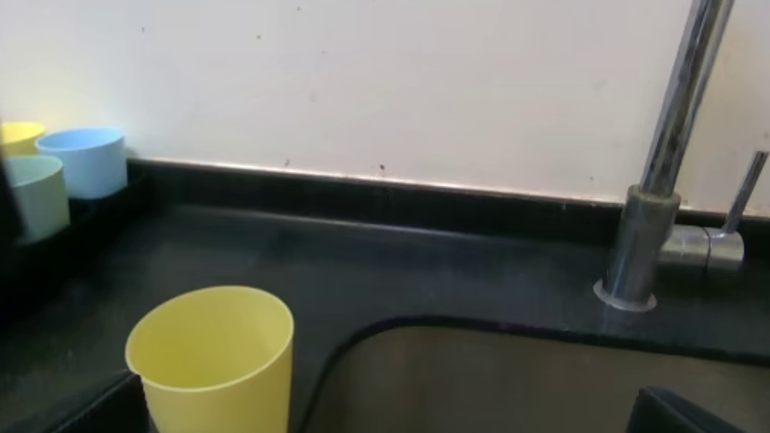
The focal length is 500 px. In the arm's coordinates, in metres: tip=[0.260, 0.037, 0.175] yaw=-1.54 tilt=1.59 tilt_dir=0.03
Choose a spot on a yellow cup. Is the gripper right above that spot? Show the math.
Yellow cup: at (209, 343)
Where the gripper would land: below the picture
Offset right in the picture ≈ -0.102 m
Offset up in the picture ≈ 0.137 m
Picture right, in the arm's axes = (cos(yaw), sin(yaw)) = (cos(-1.54), sin(-1.54)) = (0.031, -1.000)
Picture up, in the arm's axes = (-sin(yaw), cos(yaw)) = (1.000, 0.031)
Move = offset right × picture right + offset up × picture up = -0.102 × (0.031, -1.000) + 0.137 × (1.000, 0.031) = (0.134, 0.106) m
Goal = tip + move = (0.260, 0.037) + (0.134, 0.106) = (0.394, 0.143) m
Length of the move = √(0.134² + 0.106²) = 0.171 m
Lined up (within 0.02 m)? 0.171 ≥ 0.02, so no
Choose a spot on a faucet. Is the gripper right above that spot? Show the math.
Faucet: at (654, 243)
Where the gripper would land: below the picture
Offset right in the picture ≈ 0.193 m
Offset up in the picture ≈ 0.261 m
Picture right, in the arm's axes = (cos(yaw), sin(yaw)) = (cos(-1.54), sin(-1.54)) = (0.031, -1.000)
Picture up, in the arm's axes = (-sin(yaw), cos(yaw)) = (1.000, 0.031)
Move = offset right × picture right + offset up × picture up = 0.193 × (0.031, -1.000) + 0.261 × (1.000, 0.031) = (0.267, -0.185) m
Goal = tip + move = (0.260, 0.037) + (0.267, -0.185) = (0.527, -0.148) m
Length of the move = √(0.267² + (-0.185)²) = 0.325 m
Lined up (within 0.02 m)? 0.325 ≥ 0.02, so no
